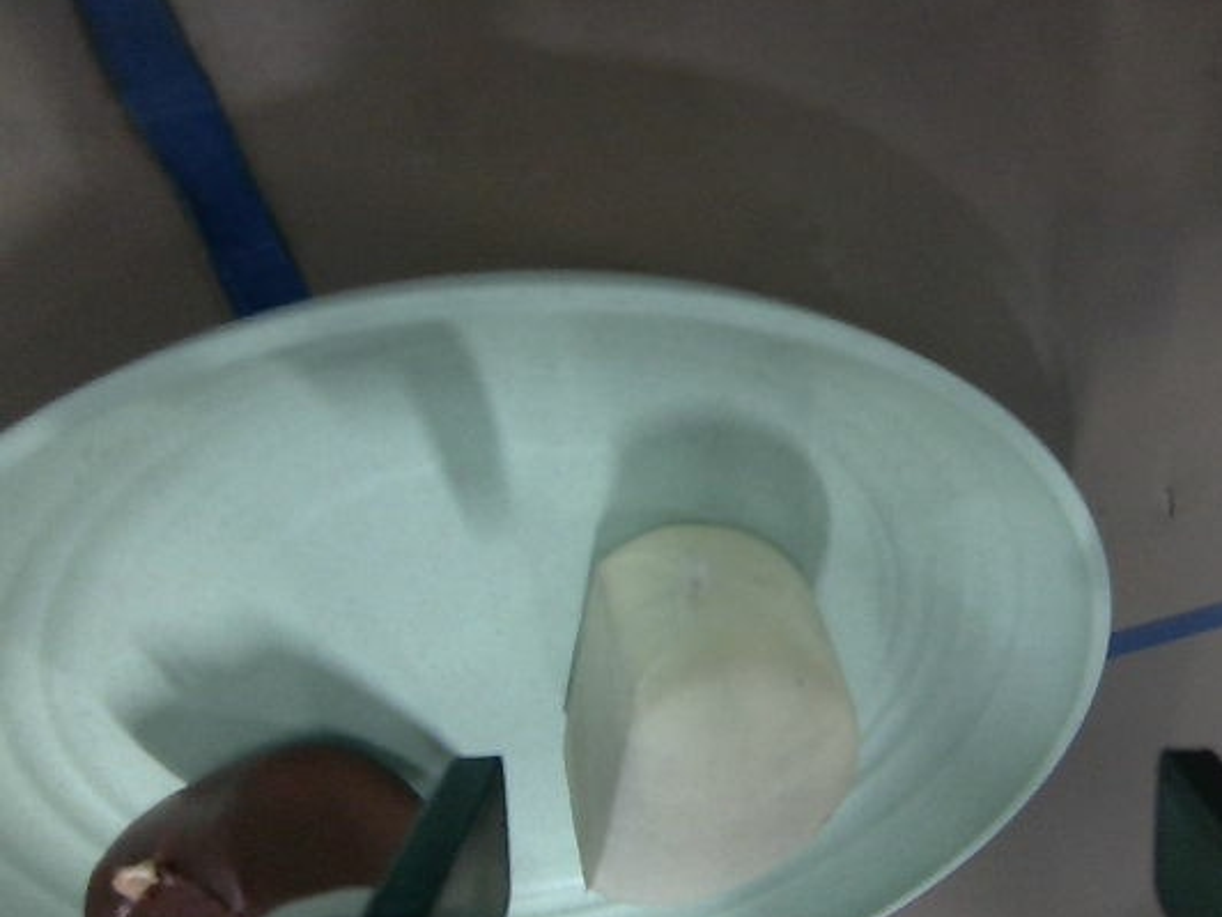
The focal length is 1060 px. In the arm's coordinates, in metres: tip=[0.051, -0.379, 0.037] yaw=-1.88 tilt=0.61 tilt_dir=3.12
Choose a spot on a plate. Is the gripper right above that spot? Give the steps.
Plate: at (334, 513)
Going straight down, the gripper lands at: (820, 768)
Gap right in the picture ≈ -0.066 m
Gap up in the picture ≈ 0.035 m
Picture right, in the arm's axes = (cos(yaw), sin(yaw)) = (cos(-1.88), sin(-1.88)) = (-0.304, -0.953)
Picture up, in the arm's axes = (-sin(yaw), cos(yaw)) = (0.953, -0.304)
Move = gap right * picture right + gap up * picture up = -0.066 * (-0.304, -0.953) + 0.035 * (0.953, -0.304) = (0.053, 0.052) m
Goal = tip + move = (0.051, -0.379) + (0.053, 0.052) = (0.104, -0.327) m
Distance to move = sqrt(0.053^2 + 0.052^2) = 0.074 m
Lined up (within 0.02 m)? 0.074 >= 0.02, so no
